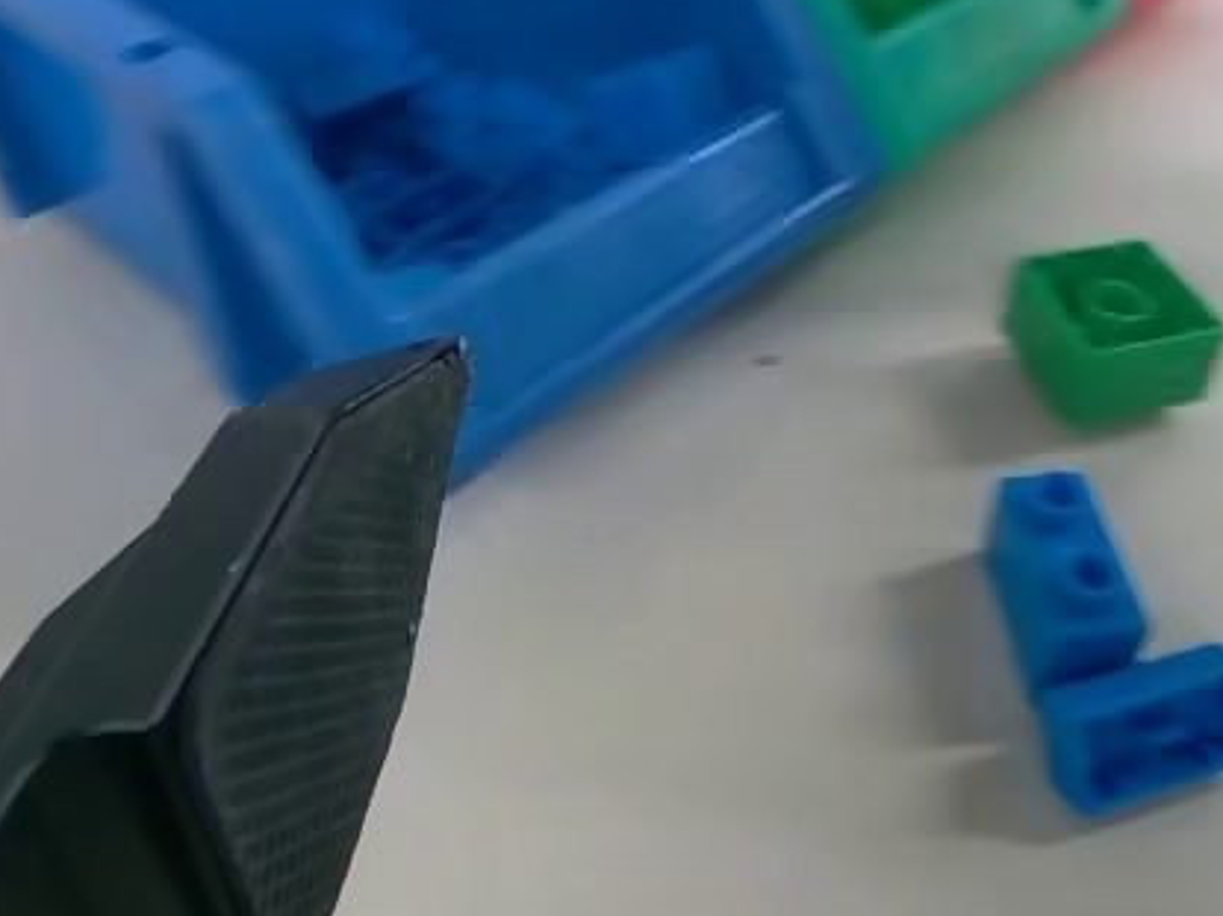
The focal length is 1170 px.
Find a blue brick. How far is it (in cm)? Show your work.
Location: (1112, 646)
Endpoints: (1027, 474), (1094, 675)
Size in pixels = √((1094 − 1027)² + (675 − 474)²) = 212 px
Real size ≈ 3.4 cm
Depth = focal length × real size / size in pixels = 1170 × 3.4 / 212 = 18.8 cm
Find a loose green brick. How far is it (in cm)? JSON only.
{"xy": [1118, 325], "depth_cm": 22.6}
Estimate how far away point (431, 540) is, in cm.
9.2
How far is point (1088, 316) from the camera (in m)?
0.229
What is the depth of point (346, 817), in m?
0.073
